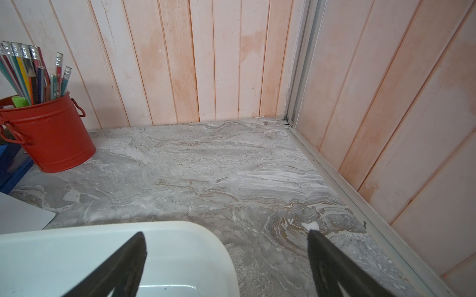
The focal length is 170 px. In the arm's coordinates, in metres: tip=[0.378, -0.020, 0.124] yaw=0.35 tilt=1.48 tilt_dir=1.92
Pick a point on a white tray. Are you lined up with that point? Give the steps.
White tray: at (47, 259)
Spot straight below the gripper: (230, 284)
Offset right in the picture: about -0.156 m
Offset up in the picture: about 0.019 m
Picture right, in the arm's axes = (cos(yaw), sin(yaw)) = (cos(0.35), sin(0.35)) = (0.939, 0.343)
Picture up, in the arm's axes = (-sin(yaw), cos(yaw)) = (-0.343, 0.939)
Move = offset right * picture right + offset up * picture up = -0.156 * (0.939, 0.343) + 0.019 * (-0.343, 0.939) = (-0.153, -0.036) m
Target = tip + move = (0.378, -0.020) + (-0.153, -0.036) = (0.225, -0.056) m
Length of the move = sqrt((-0.153)^2 + (-0.036)^2) = 0.157 m
Lined up (within 0.02 m)? 0.157 >= 0.02, so no
